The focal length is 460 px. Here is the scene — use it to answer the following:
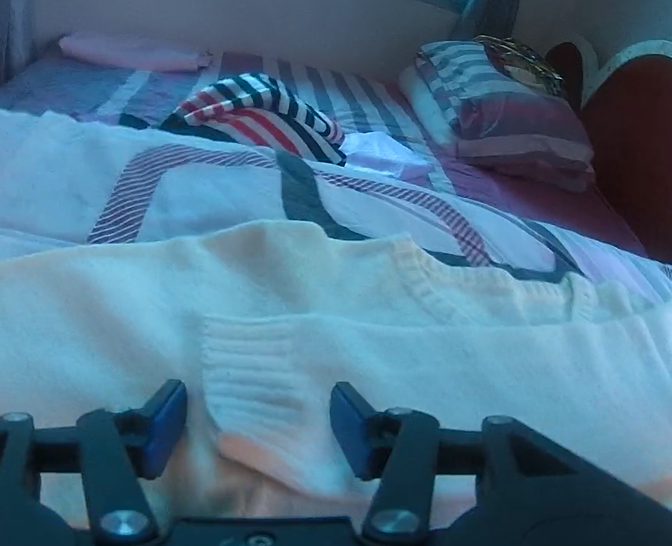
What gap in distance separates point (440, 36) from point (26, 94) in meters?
1.523

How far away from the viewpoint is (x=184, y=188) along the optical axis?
0.280m

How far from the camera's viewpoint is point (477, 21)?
1.589 m

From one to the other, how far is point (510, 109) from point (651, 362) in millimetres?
1099

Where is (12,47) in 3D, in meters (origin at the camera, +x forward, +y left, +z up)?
(1.250, 1.173, 0.872)

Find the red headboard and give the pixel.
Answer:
[655, 141]

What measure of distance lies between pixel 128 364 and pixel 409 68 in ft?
5.631

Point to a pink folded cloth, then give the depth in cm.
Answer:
(130, 50), 126.6 cm

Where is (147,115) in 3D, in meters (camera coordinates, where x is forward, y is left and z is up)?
(0.977, 0.436, 0.378)

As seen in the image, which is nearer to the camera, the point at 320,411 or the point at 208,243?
the point at 320,411

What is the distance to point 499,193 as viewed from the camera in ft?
3.809

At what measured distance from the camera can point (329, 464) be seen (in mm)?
156

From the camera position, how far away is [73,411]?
0.137 m

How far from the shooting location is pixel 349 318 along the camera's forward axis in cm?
21.9

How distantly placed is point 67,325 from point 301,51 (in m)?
1.711

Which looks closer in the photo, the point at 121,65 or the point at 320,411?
the point at 320,411

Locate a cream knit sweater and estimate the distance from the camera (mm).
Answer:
(38, 345), 153 mm

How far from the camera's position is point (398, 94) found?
1.621m

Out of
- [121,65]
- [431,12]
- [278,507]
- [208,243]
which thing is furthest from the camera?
[431,12]

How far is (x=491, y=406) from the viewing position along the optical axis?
0.669ft
